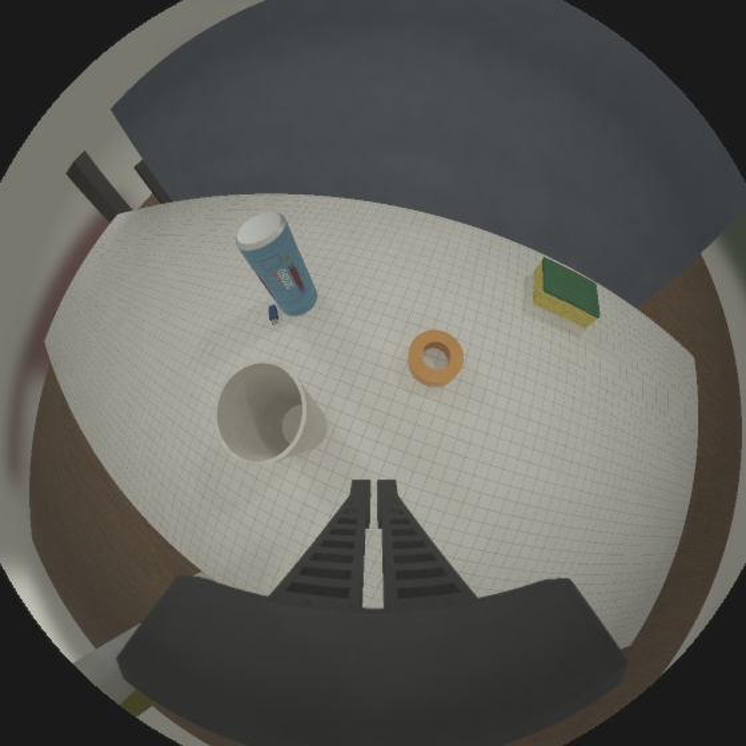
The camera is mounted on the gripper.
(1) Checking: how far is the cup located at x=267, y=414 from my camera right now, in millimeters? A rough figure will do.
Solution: 245
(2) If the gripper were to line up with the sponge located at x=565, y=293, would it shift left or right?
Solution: right
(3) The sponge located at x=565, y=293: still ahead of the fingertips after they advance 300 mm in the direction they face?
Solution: no
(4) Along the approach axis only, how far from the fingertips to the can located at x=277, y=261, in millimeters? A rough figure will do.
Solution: 109
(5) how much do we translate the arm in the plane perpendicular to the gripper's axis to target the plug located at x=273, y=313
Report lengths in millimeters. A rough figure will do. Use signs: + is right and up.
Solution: (-131, 112)
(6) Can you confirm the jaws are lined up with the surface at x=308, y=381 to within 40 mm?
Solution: no
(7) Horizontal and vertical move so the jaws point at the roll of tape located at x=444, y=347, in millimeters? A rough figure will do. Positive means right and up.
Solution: (77, 69)
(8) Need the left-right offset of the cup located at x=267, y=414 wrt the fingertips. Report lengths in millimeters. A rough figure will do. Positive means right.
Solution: -108
